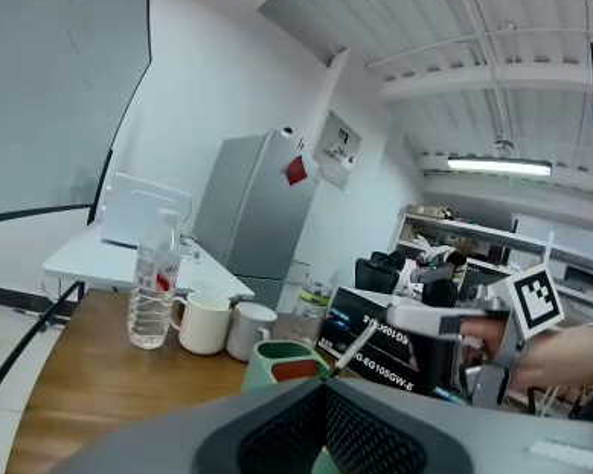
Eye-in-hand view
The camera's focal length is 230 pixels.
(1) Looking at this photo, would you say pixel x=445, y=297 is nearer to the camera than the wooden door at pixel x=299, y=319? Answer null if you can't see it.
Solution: null
(2) Locate any holder with one point. Answer null if you can't see it.
Solution: x=281, y=365
